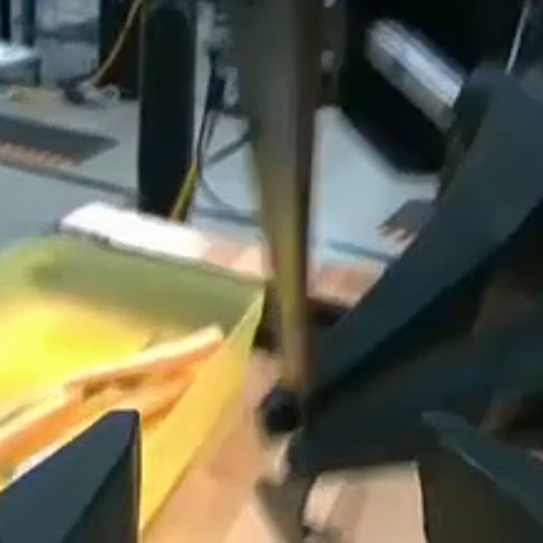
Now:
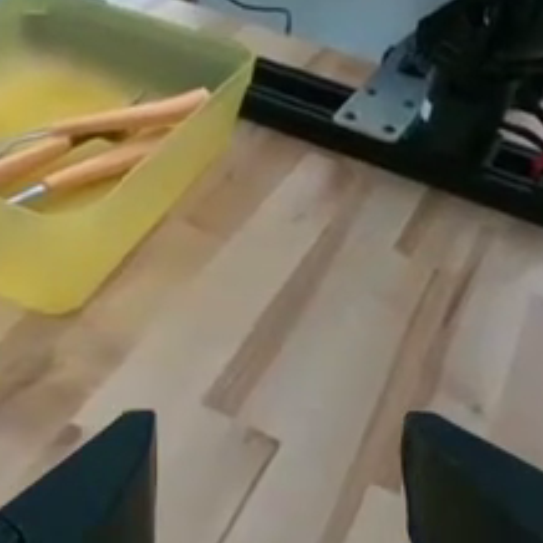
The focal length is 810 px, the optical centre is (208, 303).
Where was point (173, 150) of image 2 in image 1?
[189, 397]
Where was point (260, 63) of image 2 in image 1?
[268, 291]
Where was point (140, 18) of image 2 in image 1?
[145, 255]
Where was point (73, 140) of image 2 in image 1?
[87, 392]
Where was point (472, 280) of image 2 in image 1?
hidden
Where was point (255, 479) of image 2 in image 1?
out of view
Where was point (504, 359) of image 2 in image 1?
out of view
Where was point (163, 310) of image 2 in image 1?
out of view
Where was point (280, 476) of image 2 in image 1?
out of view
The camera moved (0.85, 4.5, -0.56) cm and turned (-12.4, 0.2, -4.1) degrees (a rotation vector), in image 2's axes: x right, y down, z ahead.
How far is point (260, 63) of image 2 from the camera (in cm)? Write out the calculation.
Same point in image 1: (268, 291)
Lens distortion: small
With the camera's turn undone = (268, 291) rotated by (12.4, -0.2, 4.1) degrees = (274, 117)
Shift in y = 117 − 63 = 54 px
Pixels from centre = 117 − 303 = -186 px
Depth = (focal length × move down − pixels from centre × move ahead) / shift = (810 × 4.5 − (-186) × (-0.56)) / 54 = (3645 − 104.16) / 54 = 3540.84 / 54 = 65.6 cm
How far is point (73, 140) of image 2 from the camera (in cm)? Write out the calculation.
Same point in image 1: (87, 392)
Lens distortion: small
With the camera's turn undone = (87, 392) rotated by (12.4, -0.2, 4.1) degrees = (84, 207)
Shift in y = 207 − 140 = 67 px
Pixels from centre = 207 − 303 = -96 px
Depth = (focal length × move down − pixels from centre × move ahead) / shift = (810 × 4.5 − (-96) × (-0.56)) / 67 = (3645 − 53.76) / 67 = 3591.24 / 67 = 53.6 cm
